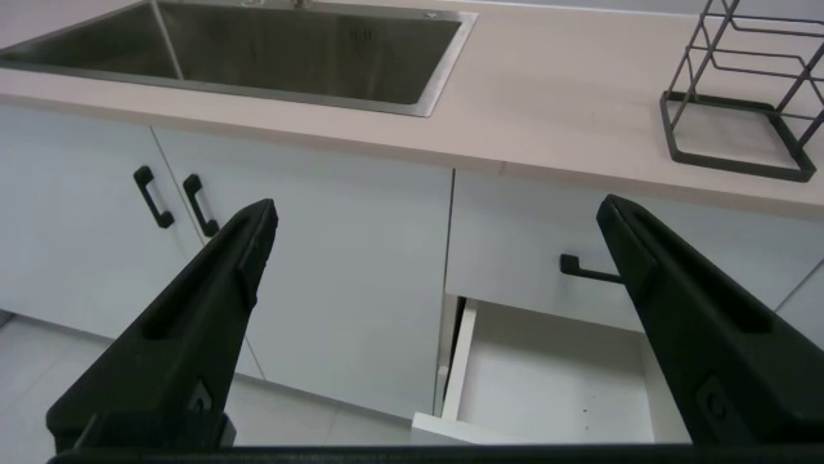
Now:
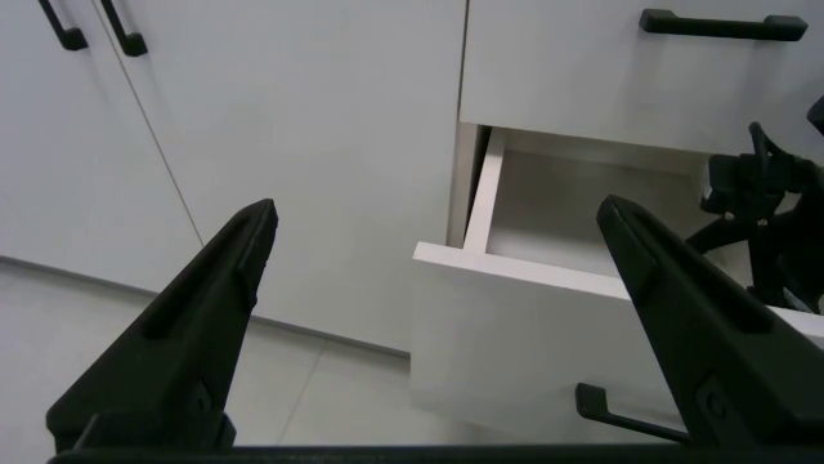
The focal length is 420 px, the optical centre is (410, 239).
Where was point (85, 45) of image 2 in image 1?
[172, 222]
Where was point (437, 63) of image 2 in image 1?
[428, 263]
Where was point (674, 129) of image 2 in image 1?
[588, 313]
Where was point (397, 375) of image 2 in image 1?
[399, 430]
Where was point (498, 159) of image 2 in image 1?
[472, 315]
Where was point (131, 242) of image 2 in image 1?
hidden
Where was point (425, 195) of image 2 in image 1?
[421, 328]
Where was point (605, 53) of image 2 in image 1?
[540, 272]
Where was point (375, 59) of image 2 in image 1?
[386, 256]
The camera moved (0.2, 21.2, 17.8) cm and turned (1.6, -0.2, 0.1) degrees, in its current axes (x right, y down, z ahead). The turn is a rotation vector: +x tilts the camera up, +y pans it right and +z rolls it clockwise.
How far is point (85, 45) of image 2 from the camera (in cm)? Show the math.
In image 1: (172, 222)
Lens distortion: small
Corrected for the turn = (172, 222) rotated by (-1.6, 0.2, -0.1) degrees = (174, 234)
Parallax in y = 234 − 45 = 189 px
Pixels from centre = 234 − 239 = -5 px
Depth = (focal length × move down − pixels from centre × move ahead) ÷ parallax = (420 × 21.2 − (-5) × 17.8) ÷ 189 = (8904 − (-89)) ÷ 189 = 8993 ÷ 189 = 47.6 cm
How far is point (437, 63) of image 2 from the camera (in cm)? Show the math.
In image 1: (428, 263)
Lens distortion: small
Corrected for the turn = (428, 263) rotated by (-1.6, 0.2, -0.1) degrees = (430, 275)
Parallax in y = 275 − 63 = 212 px
Pixels from centre = 275 − 239 = 36 px
Depth = (focal length × move down − pixels from centre × move ahead) ÷ parallax = (420 × 21.2 − 36 × 17.8) ÷ 212 = (8904 − 640.8) ÷ 212 = 8263.2 ÷ 212 = 39.0 cm
